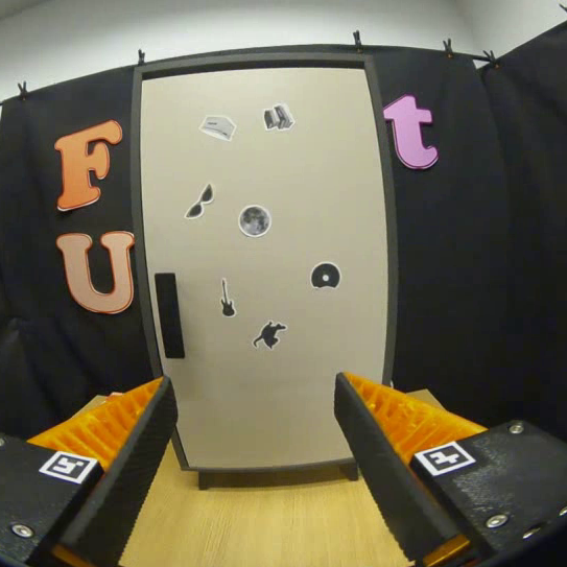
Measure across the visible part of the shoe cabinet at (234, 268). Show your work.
True size ≈ 33.4 cm
Edge pixels: (148, 275), (389, 258)
Apparent size = sqrt((389 - 148)^2 + (275 - 258)^2) = 242 px
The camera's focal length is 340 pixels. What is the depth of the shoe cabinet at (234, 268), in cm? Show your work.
Depth = focal length * true size / apparent size = 340 * 33.4 / 242 = 46.9 cm
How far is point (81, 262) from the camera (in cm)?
94.9
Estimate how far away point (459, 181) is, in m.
0.908
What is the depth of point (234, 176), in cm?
44.9
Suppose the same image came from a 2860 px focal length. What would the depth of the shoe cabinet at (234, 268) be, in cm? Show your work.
Depth = focal length * true size / apparent size = 2860 * 33.4 / 242 = 394.7 cm
